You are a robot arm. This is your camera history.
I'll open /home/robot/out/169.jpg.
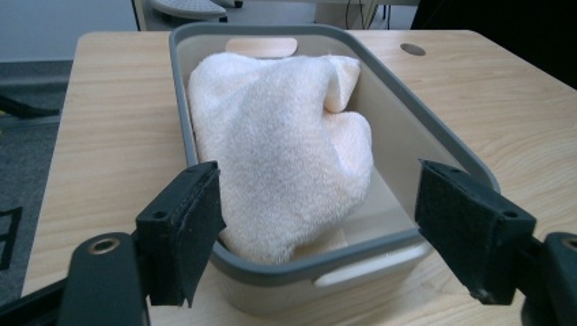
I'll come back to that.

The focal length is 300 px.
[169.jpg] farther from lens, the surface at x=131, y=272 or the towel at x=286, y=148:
The towel at x=286, y=148.
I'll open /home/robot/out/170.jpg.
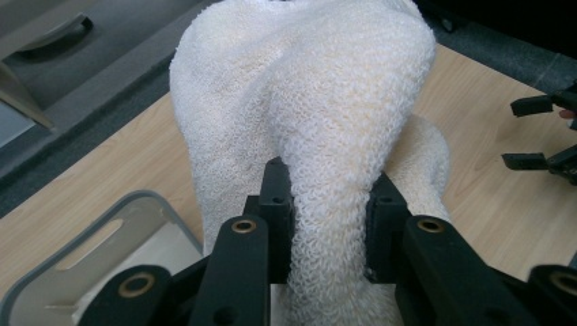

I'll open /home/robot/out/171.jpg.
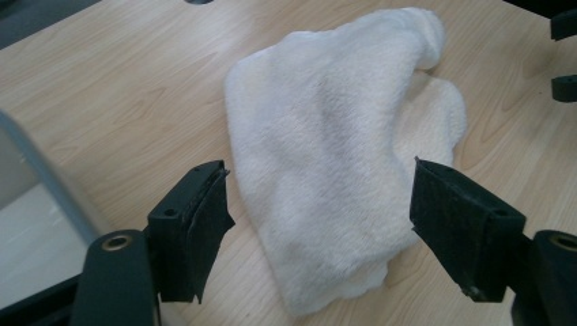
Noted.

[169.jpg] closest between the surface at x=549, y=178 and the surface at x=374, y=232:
The surface at x=374, y=232.
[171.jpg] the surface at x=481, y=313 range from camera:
20.2cm.
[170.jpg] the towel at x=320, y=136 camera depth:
9.2cm.
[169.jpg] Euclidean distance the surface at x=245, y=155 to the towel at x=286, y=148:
3.2cm.
